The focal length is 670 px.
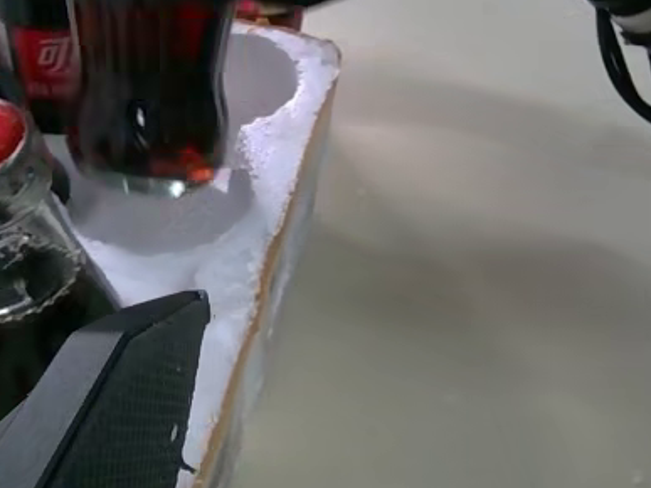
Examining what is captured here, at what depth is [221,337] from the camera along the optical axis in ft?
0.651

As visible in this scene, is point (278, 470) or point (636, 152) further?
point (636, 152)

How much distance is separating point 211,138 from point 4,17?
0.115 meters

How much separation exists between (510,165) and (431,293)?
0.427 feet

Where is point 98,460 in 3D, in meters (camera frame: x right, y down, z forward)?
(-0.023, 0.022, 0.067)

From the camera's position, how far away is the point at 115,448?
0.232 ft

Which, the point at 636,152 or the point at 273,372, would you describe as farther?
the point at 636,152

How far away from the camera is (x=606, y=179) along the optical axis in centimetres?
42.3

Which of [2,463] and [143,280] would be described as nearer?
[2,463]

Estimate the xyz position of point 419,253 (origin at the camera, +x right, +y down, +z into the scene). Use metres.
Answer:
(0.052, 0.005, 0.359)

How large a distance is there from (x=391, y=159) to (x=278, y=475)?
0.711 feet

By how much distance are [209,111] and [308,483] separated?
0.148 metres

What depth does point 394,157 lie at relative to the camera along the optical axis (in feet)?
1.358

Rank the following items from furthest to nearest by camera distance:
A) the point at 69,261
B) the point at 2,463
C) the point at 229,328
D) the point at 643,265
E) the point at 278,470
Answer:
the point at 643,265 > the point at 278,470 > the point at 229,328 > the point at 69,261 > the point at 2,463

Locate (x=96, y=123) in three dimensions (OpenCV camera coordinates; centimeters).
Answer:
(-7.3, -3.8, 21.9)

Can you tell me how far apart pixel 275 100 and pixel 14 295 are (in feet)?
0.573

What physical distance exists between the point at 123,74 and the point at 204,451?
4.52 inches

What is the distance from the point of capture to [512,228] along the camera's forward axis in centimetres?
38.1

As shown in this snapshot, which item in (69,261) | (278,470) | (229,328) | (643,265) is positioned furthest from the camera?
(643,265)

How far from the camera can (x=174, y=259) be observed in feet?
0.724

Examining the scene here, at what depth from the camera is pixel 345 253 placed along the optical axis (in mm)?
353

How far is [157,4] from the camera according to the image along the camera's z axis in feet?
0.634

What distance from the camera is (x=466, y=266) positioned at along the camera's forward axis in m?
0.355
